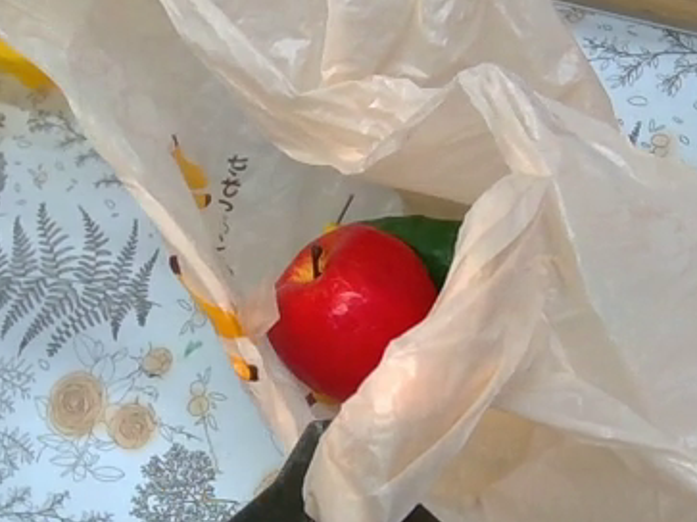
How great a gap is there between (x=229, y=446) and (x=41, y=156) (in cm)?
24.4

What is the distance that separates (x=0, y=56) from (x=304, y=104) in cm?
31.5

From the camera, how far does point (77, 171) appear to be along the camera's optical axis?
50.0 cm

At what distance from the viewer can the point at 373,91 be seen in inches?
9.54

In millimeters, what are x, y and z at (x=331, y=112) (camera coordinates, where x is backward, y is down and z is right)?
(-242, -46, -5)

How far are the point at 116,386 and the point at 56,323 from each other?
0.061m

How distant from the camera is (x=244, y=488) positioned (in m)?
0.399

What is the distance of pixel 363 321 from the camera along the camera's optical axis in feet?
1.011

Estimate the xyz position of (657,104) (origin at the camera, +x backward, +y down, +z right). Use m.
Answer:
(-0.417, -0.084, 0.167)

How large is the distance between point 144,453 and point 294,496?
34.6 cm

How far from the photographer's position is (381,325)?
0.309 m

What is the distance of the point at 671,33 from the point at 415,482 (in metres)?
0.405

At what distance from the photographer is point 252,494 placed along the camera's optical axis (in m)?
0.396

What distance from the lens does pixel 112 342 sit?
45.0cm

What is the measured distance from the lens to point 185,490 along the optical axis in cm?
40.6

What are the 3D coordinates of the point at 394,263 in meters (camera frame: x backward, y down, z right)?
(-0.323, 0.002, 0.020)

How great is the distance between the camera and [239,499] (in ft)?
1.304
